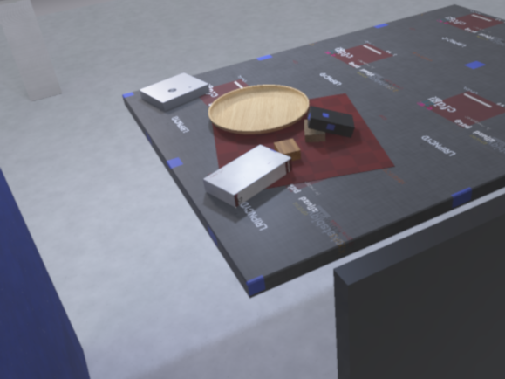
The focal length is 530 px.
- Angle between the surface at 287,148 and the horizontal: 1 degree
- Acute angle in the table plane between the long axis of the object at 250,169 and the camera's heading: 50 degrees
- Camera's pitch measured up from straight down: 55 degrees
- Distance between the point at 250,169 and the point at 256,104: 29.9cm
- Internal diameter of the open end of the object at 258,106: 20.5cm
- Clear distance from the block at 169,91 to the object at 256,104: 7.6cm
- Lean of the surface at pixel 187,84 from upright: 90 degrees
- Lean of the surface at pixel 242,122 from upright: 90 degrees
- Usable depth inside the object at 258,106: 1.7cm
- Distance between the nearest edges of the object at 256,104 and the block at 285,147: 5.3cm
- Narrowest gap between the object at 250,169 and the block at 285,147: 0.6cm
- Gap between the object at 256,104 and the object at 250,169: 6.5cm
